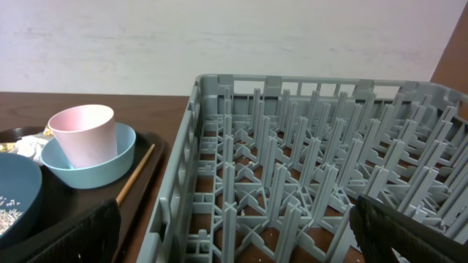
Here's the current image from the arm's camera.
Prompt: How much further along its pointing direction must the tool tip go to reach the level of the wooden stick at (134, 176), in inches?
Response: Looks like 7.8 in.

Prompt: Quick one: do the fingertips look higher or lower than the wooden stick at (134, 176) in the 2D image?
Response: In the 2D image, the fingertips appear lower than the wooden stick at (134, 176).

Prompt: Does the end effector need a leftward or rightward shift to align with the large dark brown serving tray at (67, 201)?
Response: For the large dark brown serving tray at (67, 201), it's left.

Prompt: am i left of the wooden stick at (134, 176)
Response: nope

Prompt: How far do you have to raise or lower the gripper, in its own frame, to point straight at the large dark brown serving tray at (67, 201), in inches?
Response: The gripper's vertical error to the large dark brown serving tray at (67, 201), expressed in its own frame, is 5.2 in down.

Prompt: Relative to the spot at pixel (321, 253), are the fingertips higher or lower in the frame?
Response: In the frame, the fingertips appear higher than the spot at pixel (321, 253).

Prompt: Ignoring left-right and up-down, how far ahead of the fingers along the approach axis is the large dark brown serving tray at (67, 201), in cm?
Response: That'd be 15.8 cm.

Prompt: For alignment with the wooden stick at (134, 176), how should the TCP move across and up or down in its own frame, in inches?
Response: Aligning the claw with the wooden stick at (134, 176) in the gripper's own frame takes 5.3 in left and 4.8 in down.

